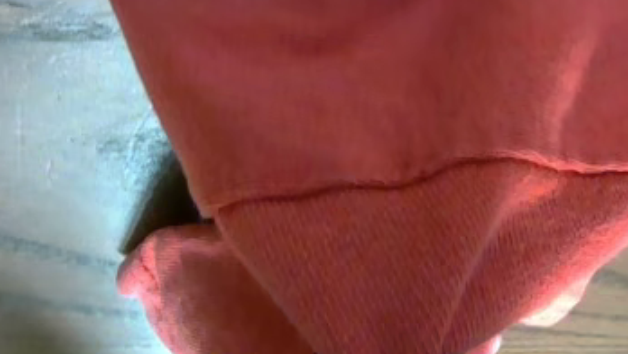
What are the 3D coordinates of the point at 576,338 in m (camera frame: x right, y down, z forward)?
(0.105, 0.065, 0.227)

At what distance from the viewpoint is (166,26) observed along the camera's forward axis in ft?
0.38

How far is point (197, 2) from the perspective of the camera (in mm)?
117

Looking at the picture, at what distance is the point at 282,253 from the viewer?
0.298ft

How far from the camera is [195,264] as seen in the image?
0.16 meters

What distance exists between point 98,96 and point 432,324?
0.11m

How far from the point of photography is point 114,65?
148 mm

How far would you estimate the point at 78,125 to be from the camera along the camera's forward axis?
0.506ft

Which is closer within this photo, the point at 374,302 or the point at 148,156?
the point at 374,302

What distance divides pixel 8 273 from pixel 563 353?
0.645ft

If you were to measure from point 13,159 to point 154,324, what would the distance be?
0.06 metres

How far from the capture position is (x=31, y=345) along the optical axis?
0.19 metres

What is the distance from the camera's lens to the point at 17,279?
0.571 ft

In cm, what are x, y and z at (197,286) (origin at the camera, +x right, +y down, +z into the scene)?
(-2.9, 2.8, 15.7)

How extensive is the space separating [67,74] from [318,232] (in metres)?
0.09

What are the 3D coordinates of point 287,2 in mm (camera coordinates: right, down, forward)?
(-5, -36, 121)

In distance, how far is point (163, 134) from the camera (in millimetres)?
159

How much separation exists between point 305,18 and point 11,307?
122 mm
